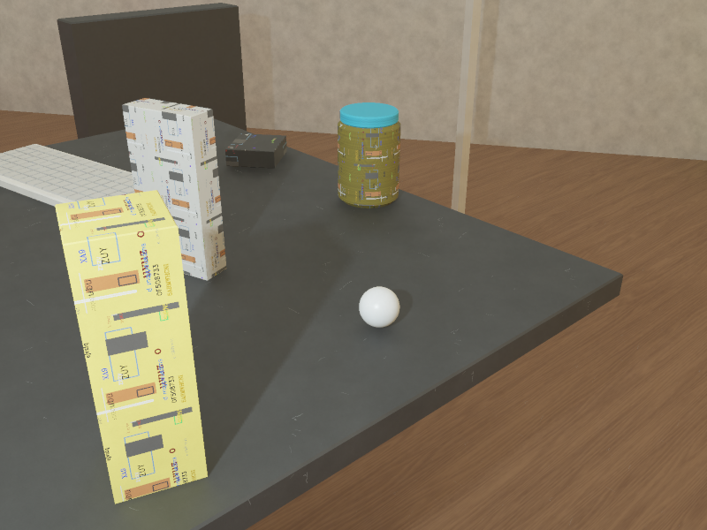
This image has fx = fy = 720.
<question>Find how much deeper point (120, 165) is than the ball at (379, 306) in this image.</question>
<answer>44.8cm</answer>
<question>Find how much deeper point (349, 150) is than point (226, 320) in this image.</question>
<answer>22.6cm</answer>
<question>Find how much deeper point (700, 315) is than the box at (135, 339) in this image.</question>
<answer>158.4cm</answer>
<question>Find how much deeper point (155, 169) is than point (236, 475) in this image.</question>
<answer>23.5cm</answer>
